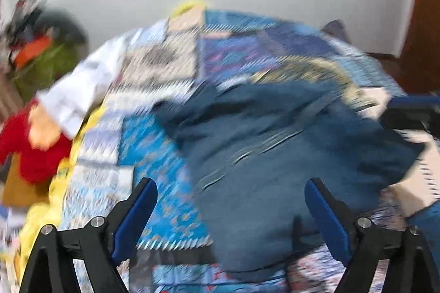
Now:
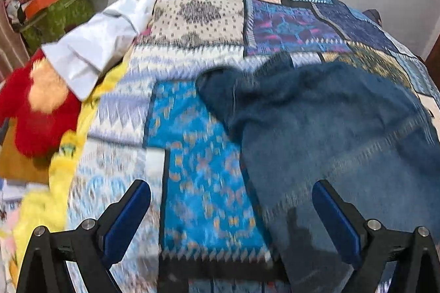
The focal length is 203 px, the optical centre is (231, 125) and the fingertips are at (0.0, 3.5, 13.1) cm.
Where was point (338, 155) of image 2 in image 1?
[242, 150]
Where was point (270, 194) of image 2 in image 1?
[204, 191]
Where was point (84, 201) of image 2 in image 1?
[74, 204]
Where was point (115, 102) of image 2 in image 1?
[96, 135]
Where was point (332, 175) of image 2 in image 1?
[237, 167]
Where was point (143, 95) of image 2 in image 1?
[116, 128]
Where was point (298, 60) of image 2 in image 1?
[232, 83]
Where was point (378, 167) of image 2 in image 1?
[280, 153]
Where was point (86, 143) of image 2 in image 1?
[75, 167]
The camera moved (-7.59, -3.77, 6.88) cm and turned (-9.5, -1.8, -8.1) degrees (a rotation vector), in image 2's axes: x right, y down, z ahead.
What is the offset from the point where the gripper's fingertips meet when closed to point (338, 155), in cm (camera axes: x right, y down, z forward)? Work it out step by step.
Match in image 1: (242, 150)
Lens distortion: too large to triangulate
Depth by eye ≈ 16.5 cm
Right of the camera ≈ 9.8 cm
Down from the camera ≈ 2.7 cm
From the fingertips = (right, down, depth) - fingertips = (9.8, 2.7, 16.5) - (0.0, 3.5, 13.1) = (9.8, -0.8, 3.4) cm
Between the fingers? no
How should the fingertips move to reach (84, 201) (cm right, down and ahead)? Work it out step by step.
Match in image 1: (74, 204)
Lens distortion: large, but it has little effect on this depth
With the camera's turn undone = (74, 204) rotated by (9.5, 1.8, 8.1) degrees = (83, 145)
Shift in y = 145 - 201 = -56 px
Pixels from centre = 145 - 125 = 20 px
Depth = (focal length × move down - pixels from centre × move ahead) / shift = (203 × (-3.77) - 20 × 6.88) / (-56) = (-765.31 - 137.6) / (-56) = -902.91 / (-56) = 16.1 cm
Right of the camera ≈ -15.5 cm
Down from the camera ≈ 8.0 cm
From the fingertips = (right, down, depth) - fingertips = (-15.5, 8.0, 16.1) - (0.0, 3.5, 13.1) = (-15.5, 4.5, 3.0) cm
Between the fingers? no
